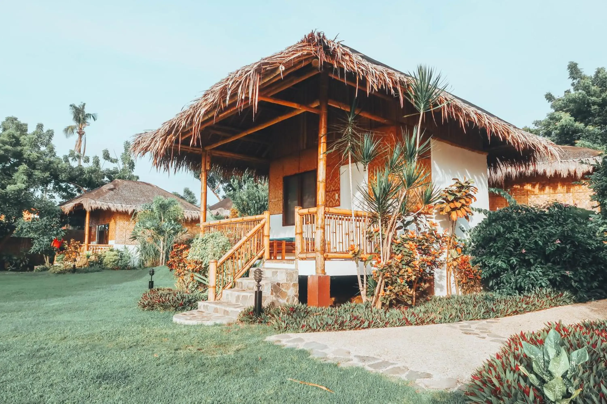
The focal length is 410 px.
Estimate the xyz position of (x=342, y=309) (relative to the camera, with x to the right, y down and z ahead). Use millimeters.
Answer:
(571, 1569, 5977)

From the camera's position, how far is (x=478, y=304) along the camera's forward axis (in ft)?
20.4

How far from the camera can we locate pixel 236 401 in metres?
2.95

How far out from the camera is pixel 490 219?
7.93m

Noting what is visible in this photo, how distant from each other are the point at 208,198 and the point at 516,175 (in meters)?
29.9

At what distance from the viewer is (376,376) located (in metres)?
3.44

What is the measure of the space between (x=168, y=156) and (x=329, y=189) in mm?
3741

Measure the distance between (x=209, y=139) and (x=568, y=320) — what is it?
754 cm

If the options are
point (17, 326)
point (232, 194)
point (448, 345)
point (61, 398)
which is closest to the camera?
point (61, 398)

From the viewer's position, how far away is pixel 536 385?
2.19m

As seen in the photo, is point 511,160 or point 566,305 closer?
point 566,305

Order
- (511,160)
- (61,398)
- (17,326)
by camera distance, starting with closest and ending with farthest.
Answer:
1. (61,398)
2. (17,326)
3. (511,160)

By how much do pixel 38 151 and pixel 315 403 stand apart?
21402 mm

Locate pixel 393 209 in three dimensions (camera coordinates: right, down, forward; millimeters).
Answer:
(1389, 114, 6336)

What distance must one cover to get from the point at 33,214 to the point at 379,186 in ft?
60.8

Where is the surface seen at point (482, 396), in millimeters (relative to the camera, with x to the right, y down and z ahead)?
(1094, 1192, 2516)

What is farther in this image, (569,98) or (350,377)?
(569,98)

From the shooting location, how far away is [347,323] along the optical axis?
5.20 metres

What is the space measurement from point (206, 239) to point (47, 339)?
3847 mm

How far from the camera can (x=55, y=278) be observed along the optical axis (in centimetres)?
1373

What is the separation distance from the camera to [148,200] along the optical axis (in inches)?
835

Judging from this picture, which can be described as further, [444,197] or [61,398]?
[444,197]

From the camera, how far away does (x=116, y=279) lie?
1339 centimetres
